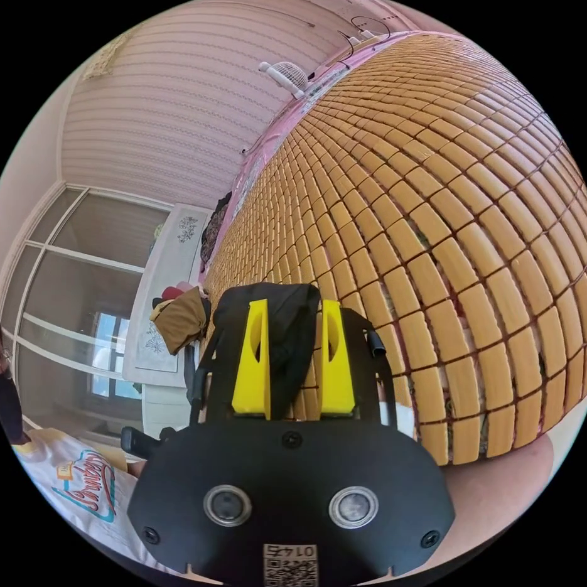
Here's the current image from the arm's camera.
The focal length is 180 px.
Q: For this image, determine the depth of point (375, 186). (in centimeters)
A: Approximately 15.2 cm
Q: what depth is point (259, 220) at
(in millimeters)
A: Approximately 445 mm
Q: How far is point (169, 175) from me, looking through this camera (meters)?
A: Approximately 1.254 m
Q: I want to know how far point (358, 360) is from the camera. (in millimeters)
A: Approximately 74 mm
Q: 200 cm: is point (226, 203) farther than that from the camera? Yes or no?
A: No
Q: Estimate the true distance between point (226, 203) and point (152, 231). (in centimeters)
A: Approximately 101.2 cm
